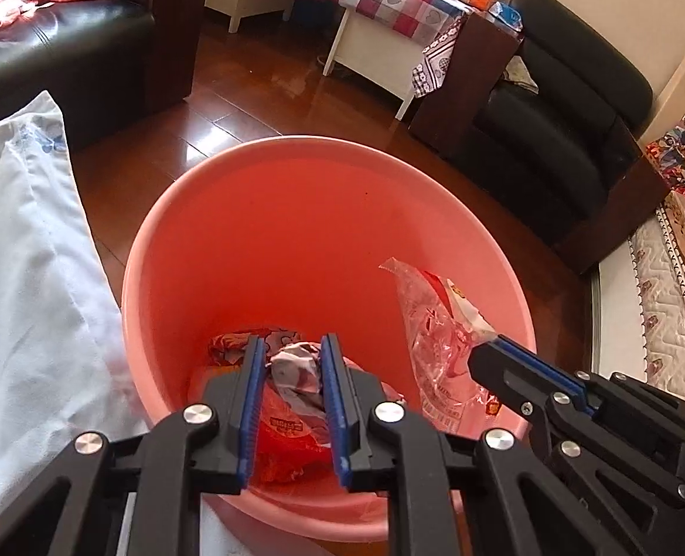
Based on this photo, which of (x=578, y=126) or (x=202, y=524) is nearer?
(x=202, y=524)

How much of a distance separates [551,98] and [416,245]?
1389 millimetres

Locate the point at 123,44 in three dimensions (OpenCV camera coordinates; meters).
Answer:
(-0.485, -0.534, 0.584)

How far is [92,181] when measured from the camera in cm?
70.5

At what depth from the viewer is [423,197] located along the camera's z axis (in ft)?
0.813

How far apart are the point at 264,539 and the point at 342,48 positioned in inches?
58.92

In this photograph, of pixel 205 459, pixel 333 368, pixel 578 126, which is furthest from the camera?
pixel 578 126

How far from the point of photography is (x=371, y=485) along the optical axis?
72mm

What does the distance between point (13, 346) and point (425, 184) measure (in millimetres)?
268

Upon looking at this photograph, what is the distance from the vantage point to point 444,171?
1231 millimetres

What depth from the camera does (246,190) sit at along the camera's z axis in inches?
8.23

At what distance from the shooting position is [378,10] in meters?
1.011

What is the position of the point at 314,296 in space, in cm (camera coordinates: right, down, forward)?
(-2.4, 1.7, 31.9)

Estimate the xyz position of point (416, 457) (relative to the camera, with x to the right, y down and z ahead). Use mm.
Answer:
(17, 38, 69)

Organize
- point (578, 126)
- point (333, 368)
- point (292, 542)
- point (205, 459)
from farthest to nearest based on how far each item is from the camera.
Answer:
point (578, 126) → point (292, 542) → point (333, 368) → point (205, 459)

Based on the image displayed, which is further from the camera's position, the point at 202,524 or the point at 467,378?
the point at 467,378

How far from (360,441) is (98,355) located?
124mm

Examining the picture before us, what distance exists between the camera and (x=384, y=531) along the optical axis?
0.115 meters

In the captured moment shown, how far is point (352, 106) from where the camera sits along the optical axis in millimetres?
1265

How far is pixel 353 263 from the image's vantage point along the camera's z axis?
294mm

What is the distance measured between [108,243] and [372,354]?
2.092 feet

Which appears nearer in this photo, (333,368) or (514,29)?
(333,368)

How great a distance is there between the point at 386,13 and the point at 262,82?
529 millimetres
